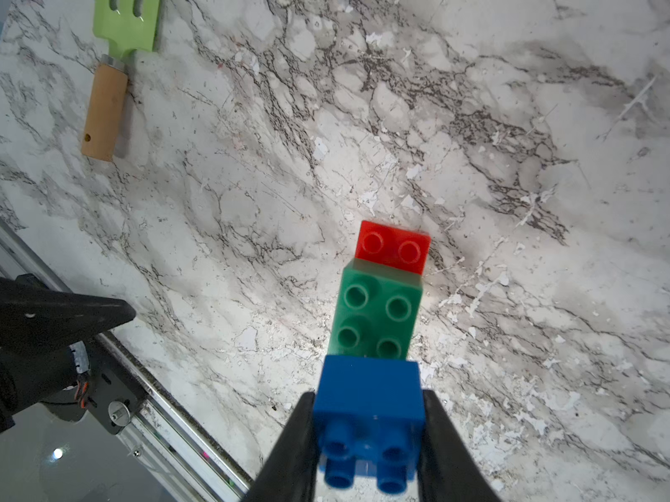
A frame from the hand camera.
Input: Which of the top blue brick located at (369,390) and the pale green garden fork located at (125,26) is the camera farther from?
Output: the pale green garden fork
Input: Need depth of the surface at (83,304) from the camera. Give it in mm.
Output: 164 mm
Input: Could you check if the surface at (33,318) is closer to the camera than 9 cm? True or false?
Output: false
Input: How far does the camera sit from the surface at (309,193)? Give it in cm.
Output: 25.3 cm
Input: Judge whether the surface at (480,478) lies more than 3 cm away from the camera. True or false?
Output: true
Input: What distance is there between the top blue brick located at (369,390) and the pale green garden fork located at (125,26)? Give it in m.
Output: 0.364 m
